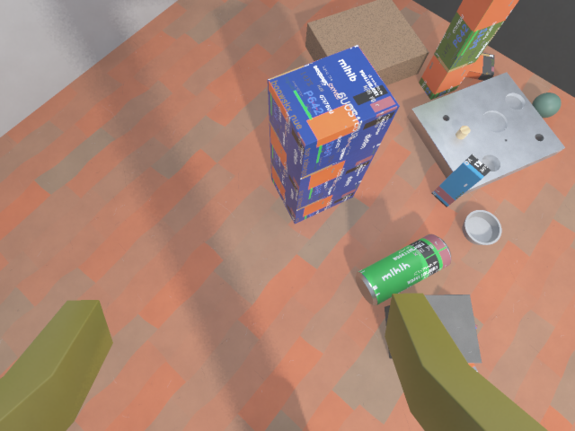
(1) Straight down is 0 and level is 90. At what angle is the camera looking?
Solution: Approximately 19°.
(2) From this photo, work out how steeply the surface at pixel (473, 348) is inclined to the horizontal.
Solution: Approximately 0°.
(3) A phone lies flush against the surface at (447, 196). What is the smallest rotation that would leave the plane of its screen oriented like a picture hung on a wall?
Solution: Approximately 0°.
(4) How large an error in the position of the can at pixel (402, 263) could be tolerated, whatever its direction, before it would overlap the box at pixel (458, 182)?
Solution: Approximately 6.9 cm.
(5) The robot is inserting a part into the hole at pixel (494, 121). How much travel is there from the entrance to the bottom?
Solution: Approximately 0.4 cm.
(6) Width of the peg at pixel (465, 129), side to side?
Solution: Approximately 1.6 cm.
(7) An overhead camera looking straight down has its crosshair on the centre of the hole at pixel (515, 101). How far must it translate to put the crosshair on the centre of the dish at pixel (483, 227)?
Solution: Approximately 24.7 cm.
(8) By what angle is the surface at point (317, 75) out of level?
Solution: Approximately 0°.
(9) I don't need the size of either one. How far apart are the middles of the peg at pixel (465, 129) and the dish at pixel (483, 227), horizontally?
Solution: Approximately 16.0 cm.
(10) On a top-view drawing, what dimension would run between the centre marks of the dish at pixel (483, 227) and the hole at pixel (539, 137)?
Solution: Approximately 19.8 cm.
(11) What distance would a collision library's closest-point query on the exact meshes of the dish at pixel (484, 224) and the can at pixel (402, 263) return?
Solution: Approximately 5.6 cm.
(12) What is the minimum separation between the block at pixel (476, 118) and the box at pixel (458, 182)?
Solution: Approximately 0.8 cm.
